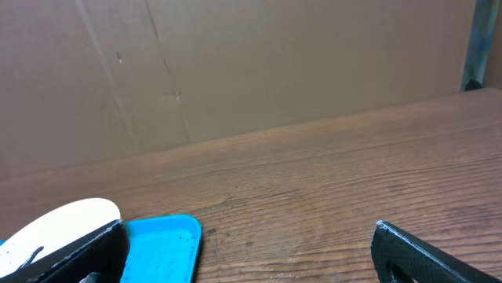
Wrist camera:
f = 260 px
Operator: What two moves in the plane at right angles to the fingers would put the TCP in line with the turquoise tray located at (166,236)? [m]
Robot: The gripper is lined up with the turquoise tray located at (166,236) once it moves 0.118 m to the left and 0.201 m down.
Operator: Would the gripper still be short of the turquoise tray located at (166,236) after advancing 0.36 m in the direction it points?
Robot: No.
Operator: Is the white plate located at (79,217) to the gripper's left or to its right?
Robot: With the gripper as reference, the white plate located at (79,217) sits to the left.
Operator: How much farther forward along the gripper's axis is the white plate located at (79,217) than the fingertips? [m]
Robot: Along where the gripper points, the separation between its tips and the white plate located at (79,217) is 0.244 m.
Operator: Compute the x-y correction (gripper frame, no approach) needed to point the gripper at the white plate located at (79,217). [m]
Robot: In the tool frame, pointing the fingers straight at the white plate located at (79,217) calls for a shift of 0.274 m to the left and 0.210 m down.
